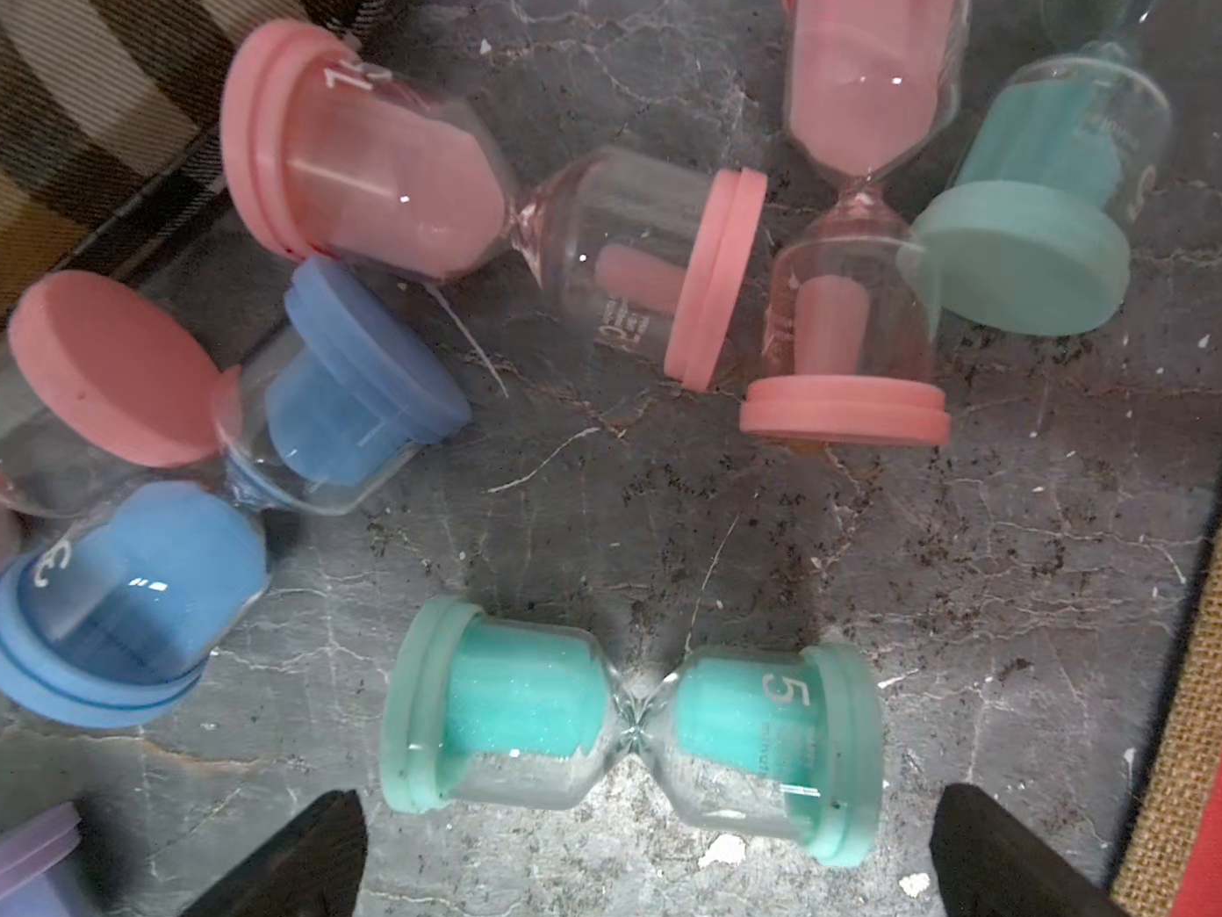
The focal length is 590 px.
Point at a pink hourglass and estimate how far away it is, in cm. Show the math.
Location: (365, 168)
Opposite edges: (222, 115), (740, 284)
Size in pixels = √((740 − 222)² + (284 − 115)²) = 545 px
Real size ≈ 10.3 cm
Distance from the camera = focal length × real size ÷ size in pixels = 590 × 10.3 ÷ 545 = 11.2 cm
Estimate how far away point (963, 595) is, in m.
0.154
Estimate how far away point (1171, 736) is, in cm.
15.3
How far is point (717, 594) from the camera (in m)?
0.155
